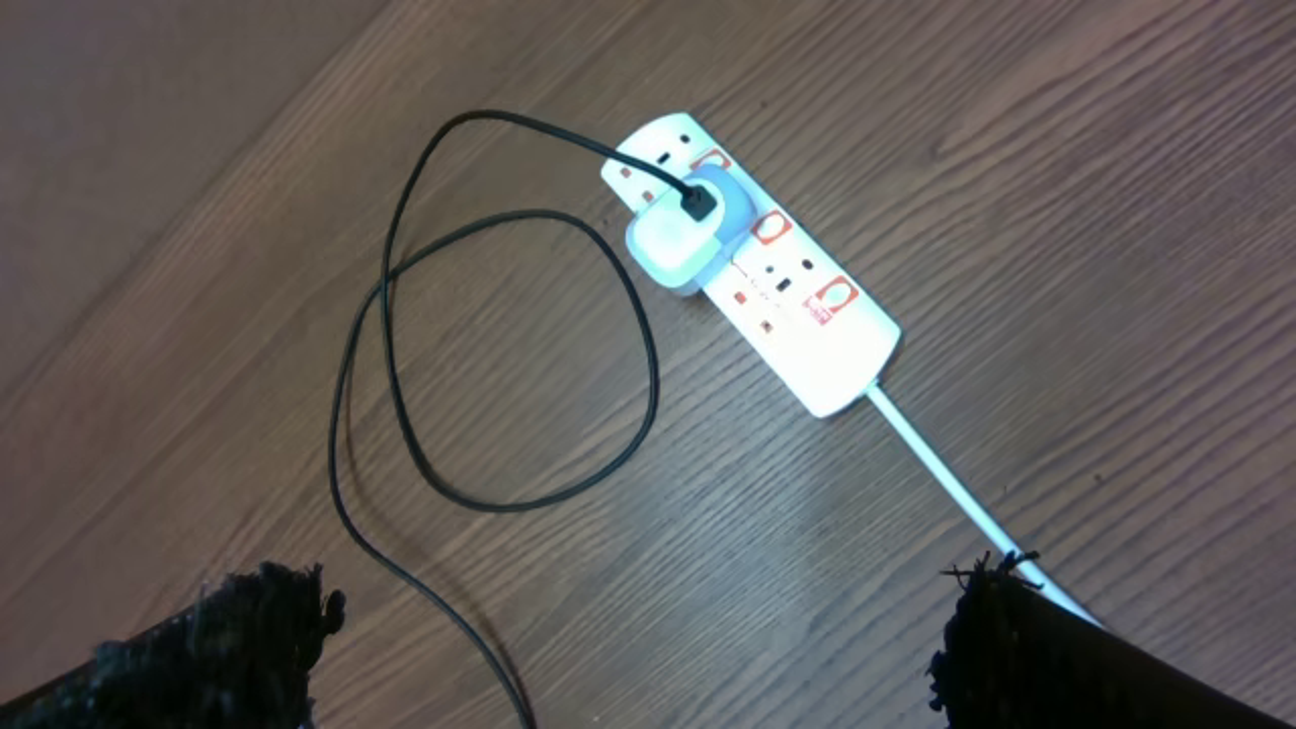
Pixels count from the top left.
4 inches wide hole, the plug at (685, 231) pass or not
Yes
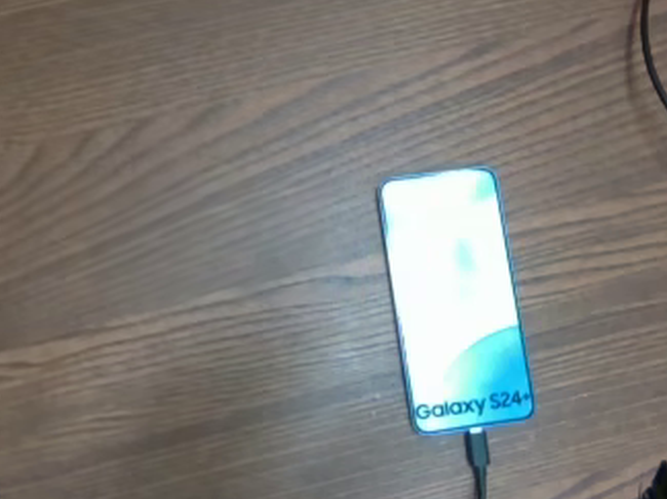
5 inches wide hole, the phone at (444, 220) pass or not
Yes
